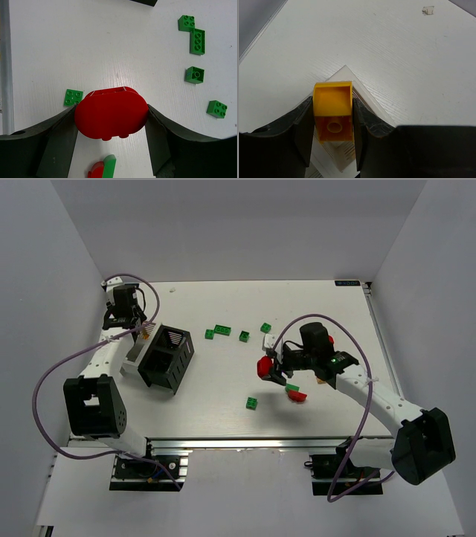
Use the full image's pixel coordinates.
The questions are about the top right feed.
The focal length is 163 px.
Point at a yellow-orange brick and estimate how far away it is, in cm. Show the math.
Pixel: (332, 100)
Endpoints: (332, 82), (334, 141)
Span in pixels = sqrt((334 - 332)**2 + (141 - 82)**2) = 59 px
Actual span ~ 5.4 cm
Depth = focal length * actual span / span in pixels = 163 * 5.4 / 59 = 14.9 cm
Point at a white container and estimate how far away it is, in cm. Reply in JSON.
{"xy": [345, 74], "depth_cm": 19.9}
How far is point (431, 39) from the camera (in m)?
0.354
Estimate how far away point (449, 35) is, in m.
0.358
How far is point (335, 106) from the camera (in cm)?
13.4
